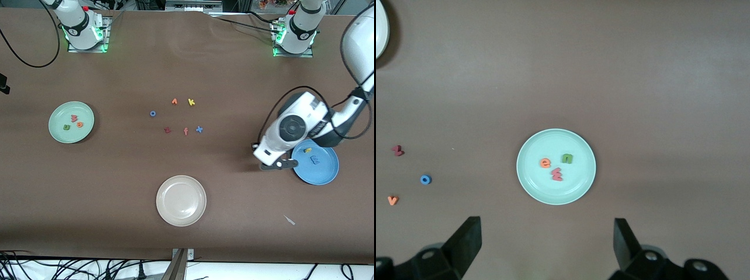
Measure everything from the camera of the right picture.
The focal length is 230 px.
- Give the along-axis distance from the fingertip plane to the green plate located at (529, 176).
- Approximately 16.4 inches.
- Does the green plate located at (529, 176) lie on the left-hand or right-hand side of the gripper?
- My answer: left.
